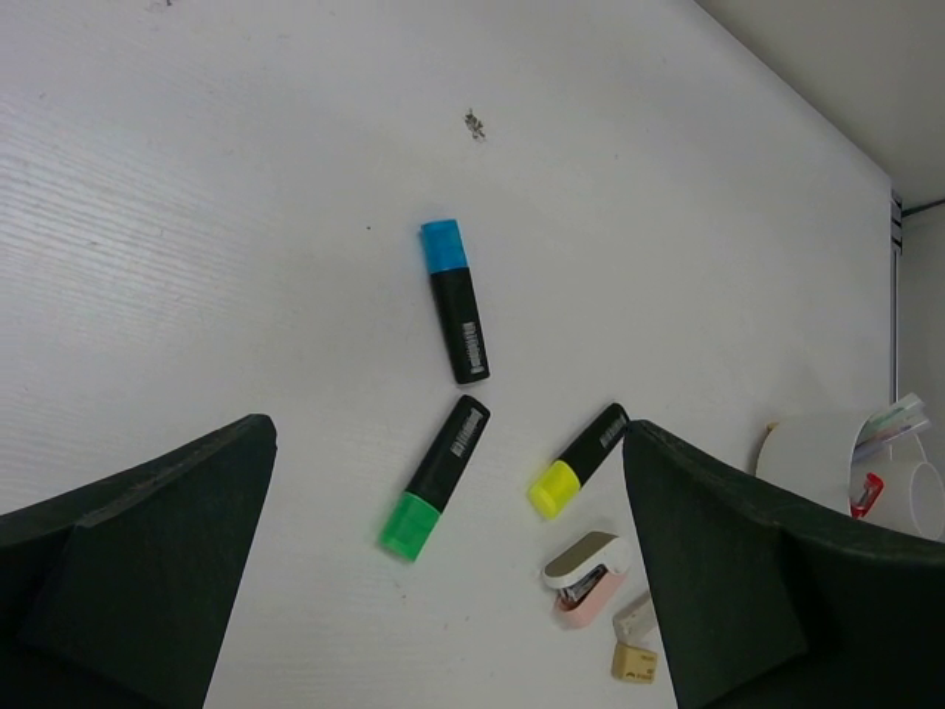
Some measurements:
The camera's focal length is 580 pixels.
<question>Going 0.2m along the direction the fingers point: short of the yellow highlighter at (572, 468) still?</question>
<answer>no</answer>
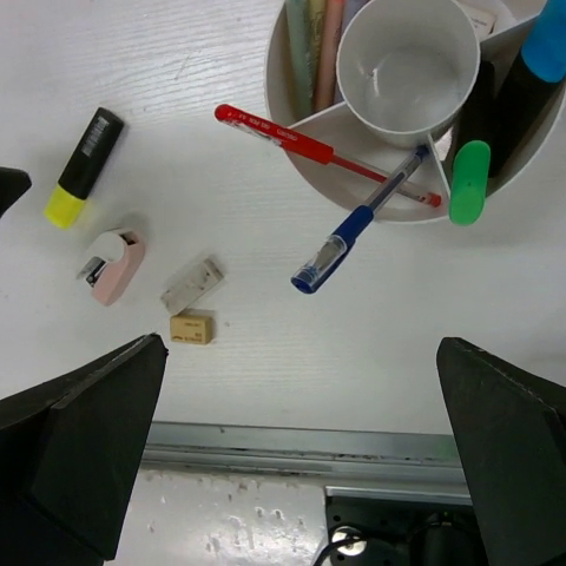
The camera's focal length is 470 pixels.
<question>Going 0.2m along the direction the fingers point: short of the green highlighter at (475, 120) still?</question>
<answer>no</answer>
